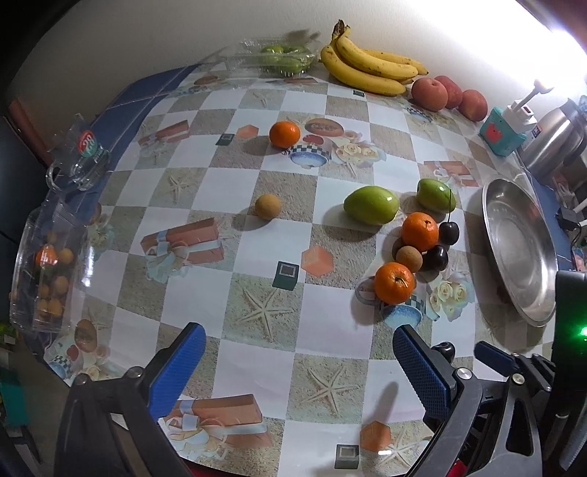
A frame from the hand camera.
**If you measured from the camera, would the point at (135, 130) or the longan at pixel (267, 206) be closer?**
the longan at pixel (267, 206)

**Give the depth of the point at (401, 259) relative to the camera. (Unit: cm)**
19.1 centimeters

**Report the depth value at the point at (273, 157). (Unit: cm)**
24.6 centimeters

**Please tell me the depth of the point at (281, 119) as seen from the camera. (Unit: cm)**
27.1 centimeters

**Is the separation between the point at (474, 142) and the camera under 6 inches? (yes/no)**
no

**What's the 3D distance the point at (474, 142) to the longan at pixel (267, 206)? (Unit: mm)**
411 millimeters

